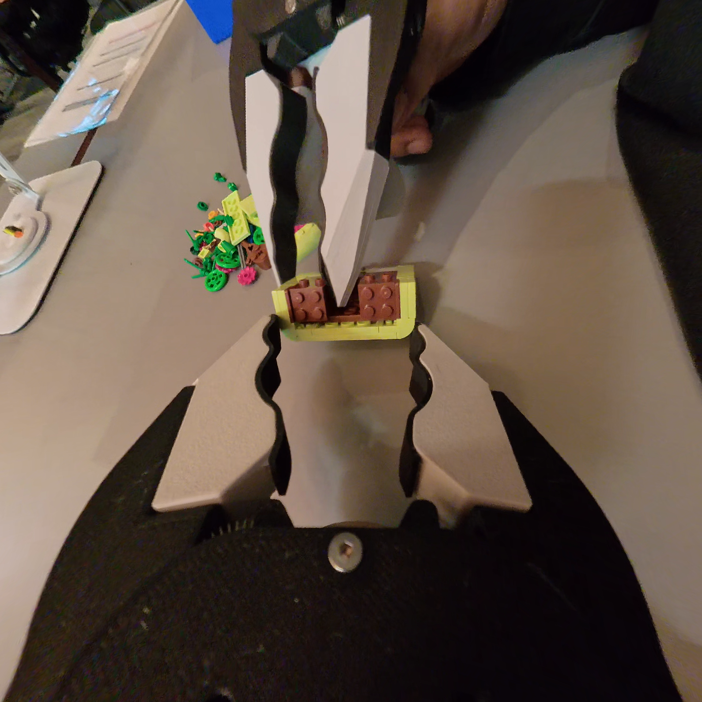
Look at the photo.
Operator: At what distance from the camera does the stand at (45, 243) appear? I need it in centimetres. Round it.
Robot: 32
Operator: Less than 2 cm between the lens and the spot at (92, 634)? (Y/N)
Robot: N
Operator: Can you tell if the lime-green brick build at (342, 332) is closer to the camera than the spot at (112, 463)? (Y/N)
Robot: Y
